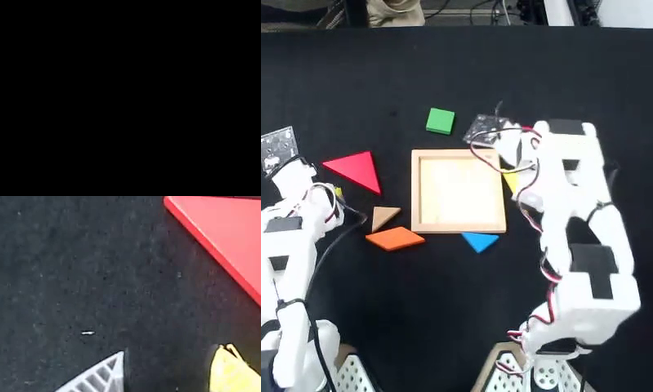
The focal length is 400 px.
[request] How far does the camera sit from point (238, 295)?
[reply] 0.155 metres from the camera.
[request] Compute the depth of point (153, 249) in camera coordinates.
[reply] Maybe 0.155 metres.
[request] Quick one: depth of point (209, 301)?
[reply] 0.154 metres or so.
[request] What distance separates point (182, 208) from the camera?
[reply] Looks like 0.154 metres.
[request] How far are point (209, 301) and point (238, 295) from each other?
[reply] I get 0.012 metres.
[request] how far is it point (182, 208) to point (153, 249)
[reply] Roughly 0.019 metres in a straight line.
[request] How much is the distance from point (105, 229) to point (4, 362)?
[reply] It's about 0.061 metres.
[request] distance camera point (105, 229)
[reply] 0.155 metres, roughly.
